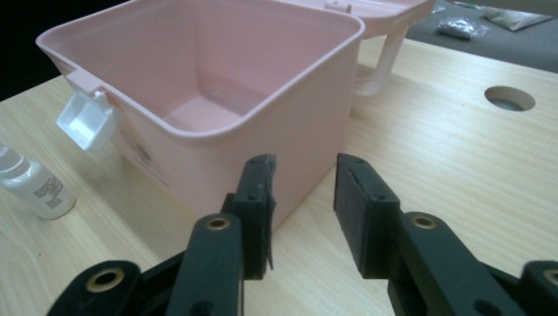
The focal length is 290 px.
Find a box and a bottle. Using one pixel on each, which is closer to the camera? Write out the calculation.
Box: at (290, 99), depth ≈ 15.7 cm
Bottle: at (33, 181), depth ≈ 23.1 cm
Compare the depths: 15.7 < 23.1
Answer: box
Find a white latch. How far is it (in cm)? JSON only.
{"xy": [84, 121], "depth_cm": 17.6}
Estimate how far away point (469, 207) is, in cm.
23.7
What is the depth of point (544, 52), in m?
1.519
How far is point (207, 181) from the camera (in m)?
0.159
